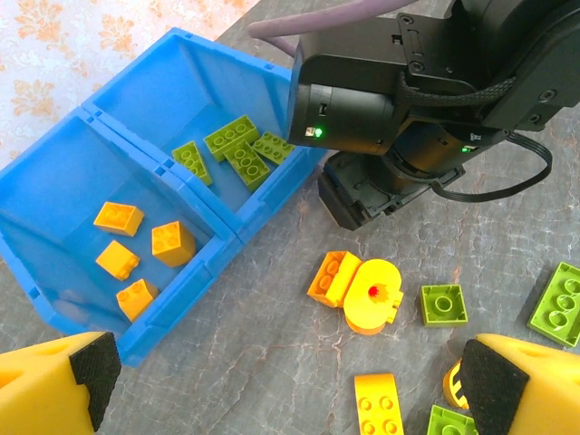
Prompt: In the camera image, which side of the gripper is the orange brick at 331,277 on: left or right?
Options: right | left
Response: right

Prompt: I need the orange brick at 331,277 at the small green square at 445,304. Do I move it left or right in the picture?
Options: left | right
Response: right

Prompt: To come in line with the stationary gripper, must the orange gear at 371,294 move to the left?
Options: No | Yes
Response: Yes

